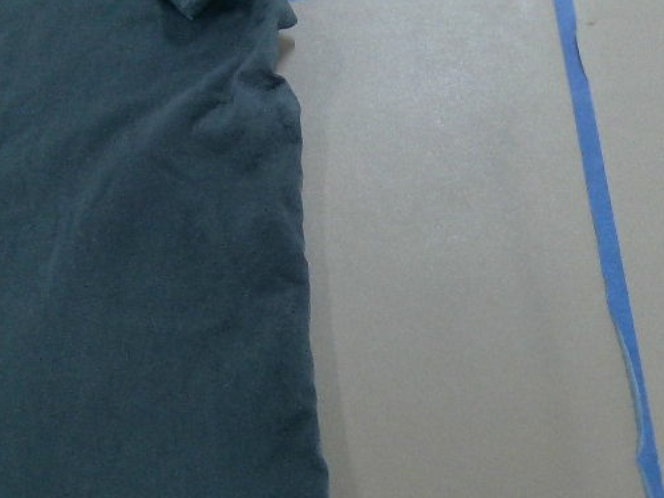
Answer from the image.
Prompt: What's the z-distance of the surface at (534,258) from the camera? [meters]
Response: 0.295

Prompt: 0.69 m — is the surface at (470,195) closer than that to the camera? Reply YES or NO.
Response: YES

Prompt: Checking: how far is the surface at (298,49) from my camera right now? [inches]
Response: 13.4

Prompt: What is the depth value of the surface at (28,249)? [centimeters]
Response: 30.4

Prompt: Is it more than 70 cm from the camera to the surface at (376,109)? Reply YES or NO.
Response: NO

